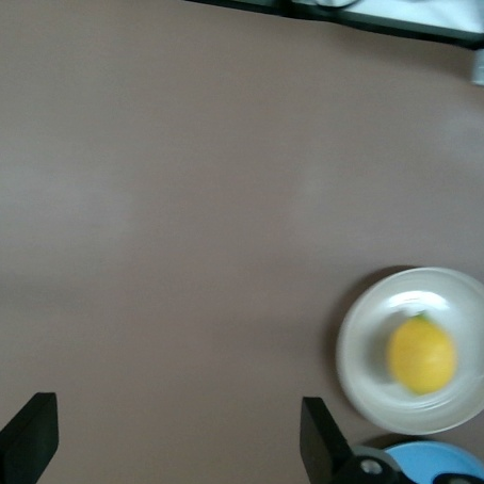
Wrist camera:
In image terms, is the lemon left of the end effector?
no

How much does the wrist need to advance for the fingertips to be even with the lemon? Answer in cm. Roughly is fine.
27 cm along the approach axis.

